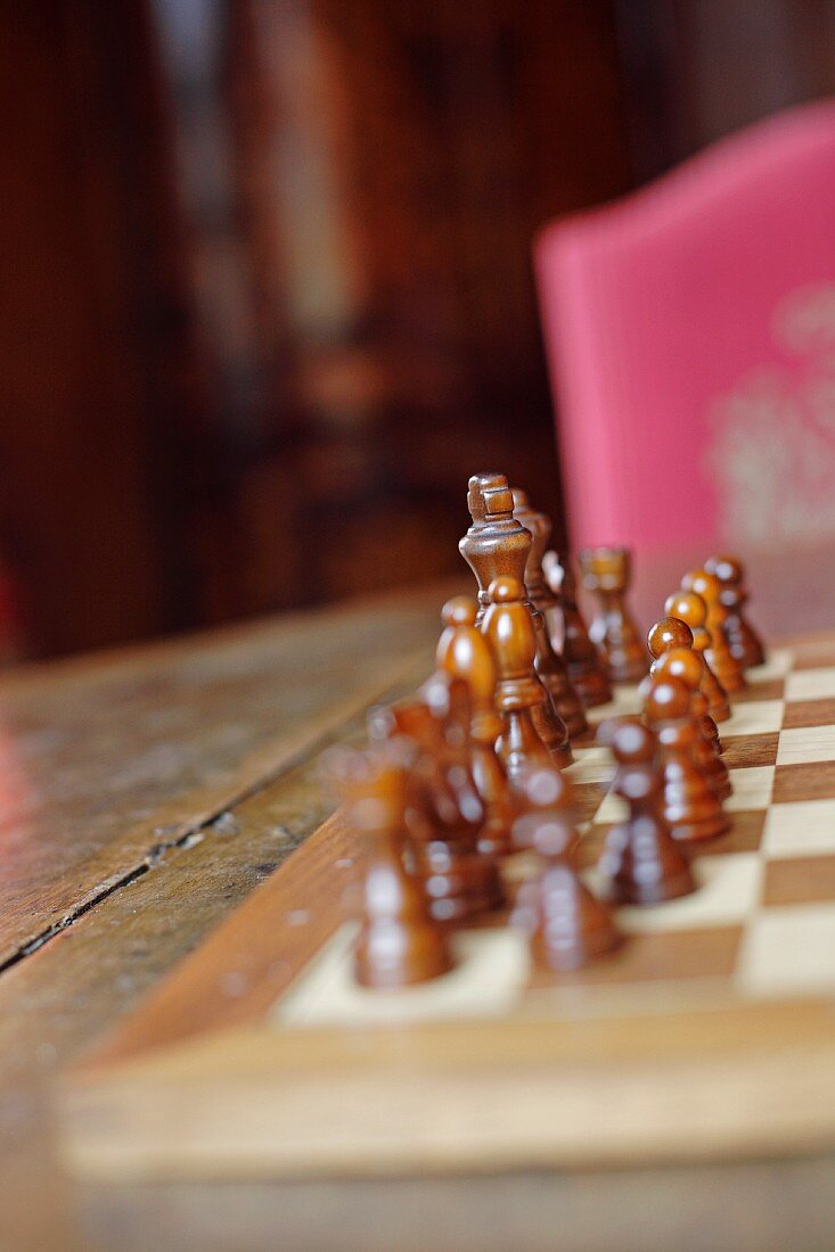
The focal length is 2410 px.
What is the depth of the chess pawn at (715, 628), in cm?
62.9
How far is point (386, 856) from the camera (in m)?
0.424
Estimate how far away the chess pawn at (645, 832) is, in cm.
43.6
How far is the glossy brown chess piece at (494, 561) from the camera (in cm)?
55.2
